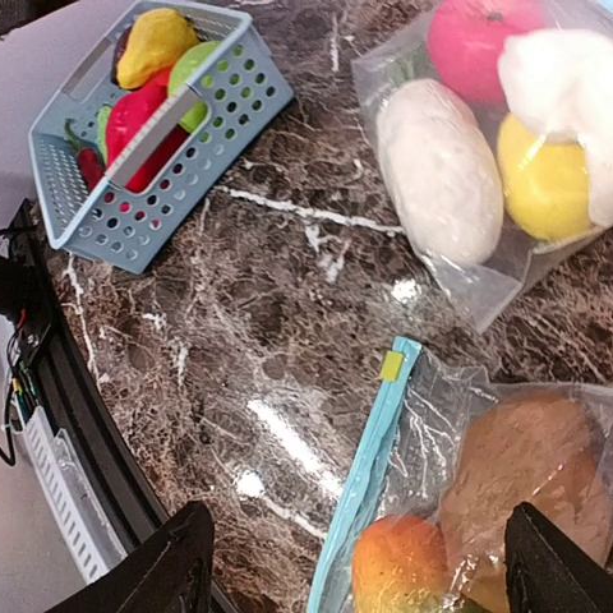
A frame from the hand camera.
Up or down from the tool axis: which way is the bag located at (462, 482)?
down

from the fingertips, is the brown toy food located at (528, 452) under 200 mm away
yes

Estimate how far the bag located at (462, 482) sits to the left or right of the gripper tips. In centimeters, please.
4.0 cm right

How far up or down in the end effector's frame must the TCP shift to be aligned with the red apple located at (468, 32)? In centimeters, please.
13.3 cm up

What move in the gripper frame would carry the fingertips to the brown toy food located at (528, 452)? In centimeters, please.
6.0 cm right, 2.1 cm down and 4.5 cm forward

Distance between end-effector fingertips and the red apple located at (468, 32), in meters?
0.226 m

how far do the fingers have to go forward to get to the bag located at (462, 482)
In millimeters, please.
50 mm

